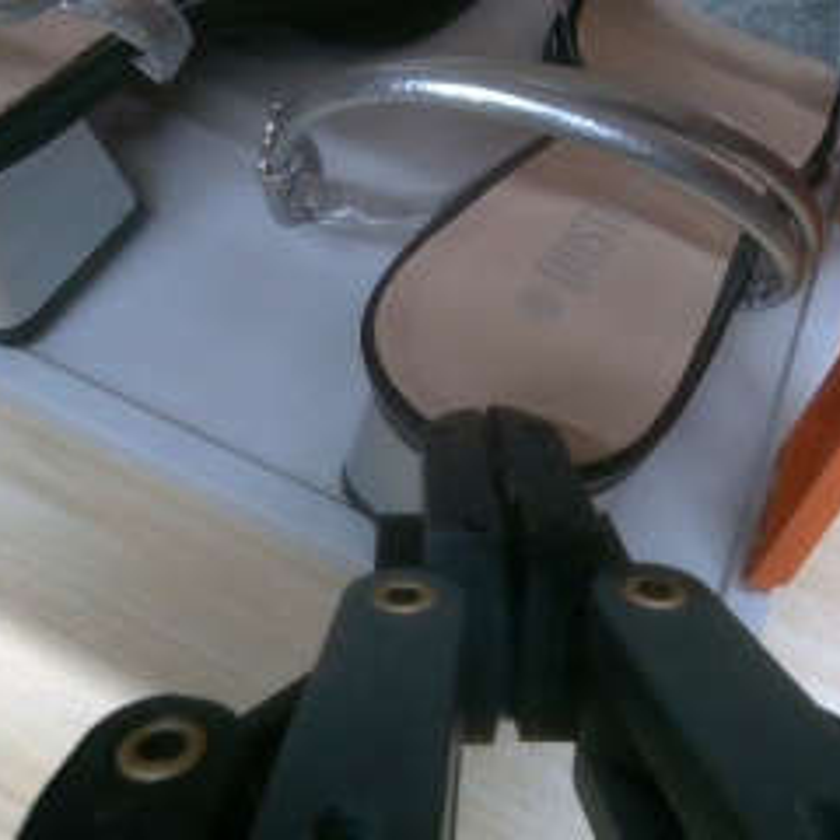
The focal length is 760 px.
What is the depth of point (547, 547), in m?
0.07
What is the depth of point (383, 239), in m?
0.19
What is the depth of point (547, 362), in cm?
11.5
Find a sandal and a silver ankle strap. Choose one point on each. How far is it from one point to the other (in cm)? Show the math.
Sandal: at (533, 316), depth ≈ 11.8 cm
Silver ankle strap: at (558, 99), depth ≈ 10.9 cm
Gap in the image plane ≈ 3.0 cm
Depth gap = 11.8 − 10.9 = 0.9 cm
Straight-line distance = √(gap in the image plane² + depth gap²) = √(3.0² + 0.9²) = 3.1 cm
